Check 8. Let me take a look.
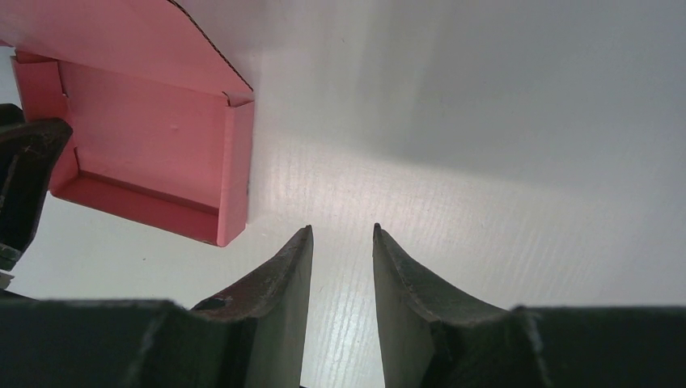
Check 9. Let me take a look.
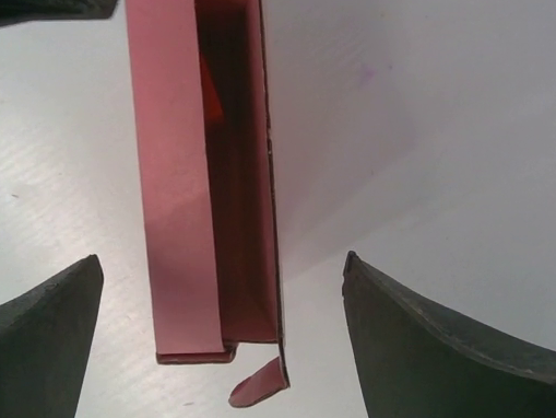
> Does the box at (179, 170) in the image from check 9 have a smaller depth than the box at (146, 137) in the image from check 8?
yes
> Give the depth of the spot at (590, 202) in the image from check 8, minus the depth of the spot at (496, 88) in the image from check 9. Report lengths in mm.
-60
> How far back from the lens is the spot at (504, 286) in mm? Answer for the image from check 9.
235
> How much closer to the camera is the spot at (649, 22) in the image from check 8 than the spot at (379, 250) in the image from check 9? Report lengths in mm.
96
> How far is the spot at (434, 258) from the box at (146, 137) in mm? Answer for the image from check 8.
188
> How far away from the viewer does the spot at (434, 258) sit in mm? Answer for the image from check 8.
200
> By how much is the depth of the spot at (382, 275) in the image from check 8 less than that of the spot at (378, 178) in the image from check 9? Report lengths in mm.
119
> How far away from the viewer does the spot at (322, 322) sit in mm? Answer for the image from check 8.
241
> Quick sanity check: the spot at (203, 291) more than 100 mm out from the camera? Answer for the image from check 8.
yes
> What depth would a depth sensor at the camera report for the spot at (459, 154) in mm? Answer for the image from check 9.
230
